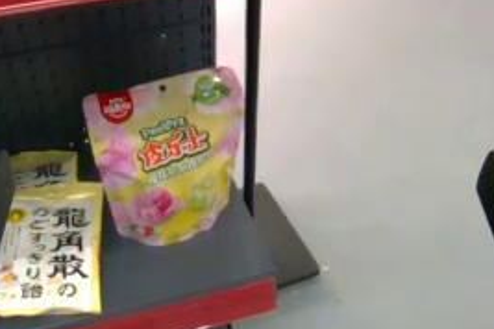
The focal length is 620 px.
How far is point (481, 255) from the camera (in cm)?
147.9
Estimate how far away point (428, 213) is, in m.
1.58
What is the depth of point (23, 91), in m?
0.81
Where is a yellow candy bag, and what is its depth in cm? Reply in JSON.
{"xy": [163, 126], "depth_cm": 65.8}
